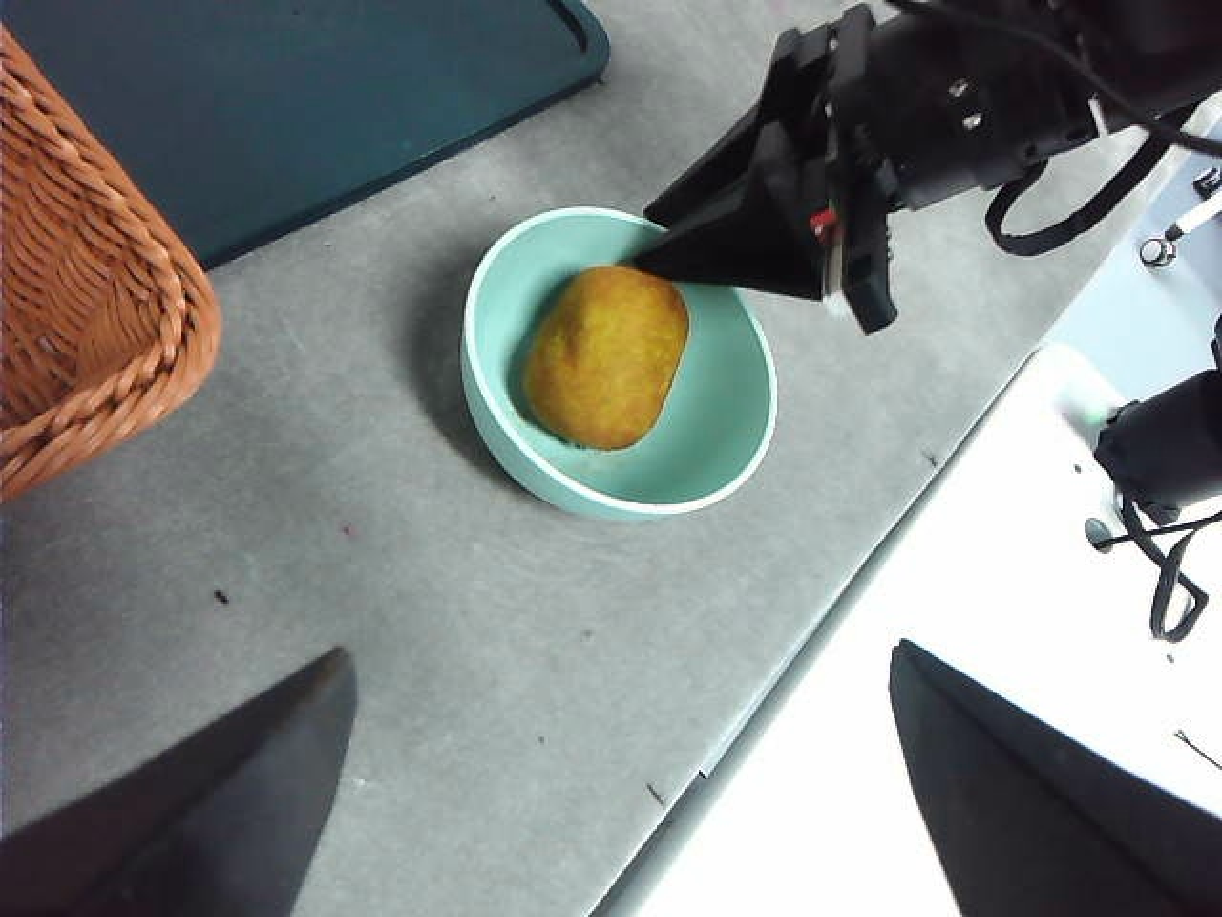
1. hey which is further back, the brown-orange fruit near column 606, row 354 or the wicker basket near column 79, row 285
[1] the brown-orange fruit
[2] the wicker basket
[1]
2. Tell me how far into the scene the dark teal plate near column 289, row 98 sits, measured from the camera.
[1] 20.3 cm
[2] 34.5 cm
[2]
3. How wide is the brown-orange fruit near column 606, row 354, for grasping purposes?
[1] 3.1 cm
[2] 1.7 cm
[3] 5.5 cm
[3]
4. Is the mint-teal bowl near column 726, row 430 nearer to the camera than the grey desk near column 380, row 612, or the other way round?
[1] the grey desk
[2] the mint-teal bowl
[1]
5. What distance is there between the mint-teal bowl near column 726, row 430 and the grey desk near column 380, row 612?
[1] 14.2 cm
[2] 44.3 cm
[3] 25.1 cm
[1]
